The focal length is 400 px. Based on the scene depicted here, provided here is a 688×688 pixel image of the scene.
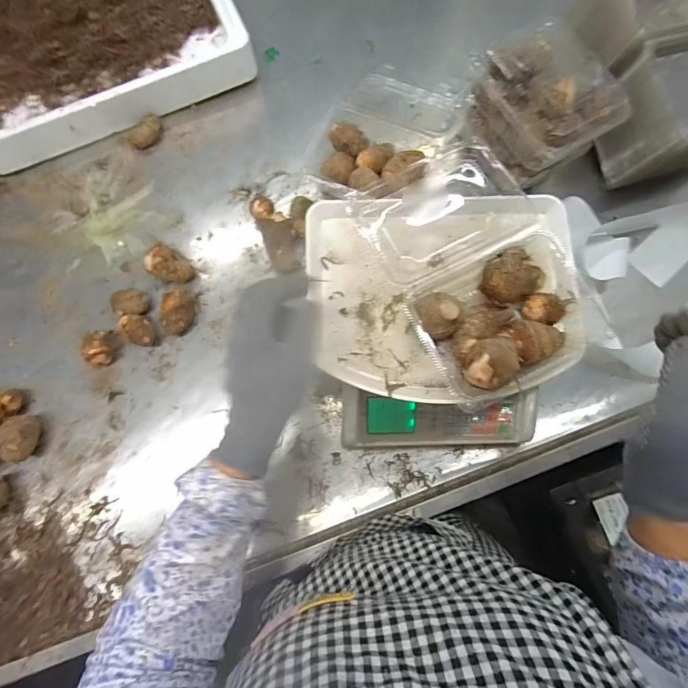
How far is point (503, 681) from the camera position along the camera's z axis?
0.665 ft

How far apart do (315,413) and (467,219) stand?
303 millimetres

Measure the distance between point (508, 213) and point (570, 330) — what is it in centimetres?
14.5

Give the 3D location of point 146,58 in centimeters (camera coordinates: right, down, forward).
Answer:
(-32.0, -46.4, 65.3)

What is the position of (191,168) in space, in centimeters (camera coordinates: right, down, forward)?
(-24.0, -27.5, 63.2)

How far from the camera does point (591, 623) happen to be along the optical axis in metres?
0.239

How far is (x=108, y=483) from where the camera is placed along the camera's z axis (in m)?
0.525

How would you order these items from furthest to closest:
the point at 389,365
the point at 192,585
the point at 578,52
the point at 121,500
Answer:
the point at 578,52, the point at 121,500, the point at 389,365, the point at 192,585

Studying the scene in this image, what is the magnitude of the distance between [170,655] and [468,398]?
310 mm

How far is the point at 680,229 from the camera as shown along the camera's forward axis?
589mm

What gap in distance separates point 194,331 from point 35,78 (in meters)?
0.504

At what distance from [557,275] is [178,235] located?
0.519 m

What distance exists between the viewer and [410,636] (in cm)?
23.3

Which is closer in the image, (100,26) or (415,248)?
(415,248)

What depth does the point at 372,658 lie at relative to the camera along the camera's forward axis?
22.2cm

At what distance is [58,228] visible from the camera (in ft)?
2.000

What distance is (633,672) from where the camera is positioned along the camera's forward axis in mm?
210

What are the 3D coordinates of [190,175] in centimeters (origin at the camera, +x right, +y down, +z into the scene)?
(-24.0, -26.5, 63.0)

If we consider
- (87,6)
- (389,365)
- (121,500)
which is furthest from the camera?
(87,6)

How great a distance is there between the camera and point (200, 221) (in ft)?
2.004

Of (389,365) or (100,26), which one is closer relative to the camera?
(389,365)

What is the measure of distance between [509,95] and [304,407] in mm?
465

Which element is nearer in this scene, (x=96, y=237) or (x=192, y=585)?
(x=192, y=585)
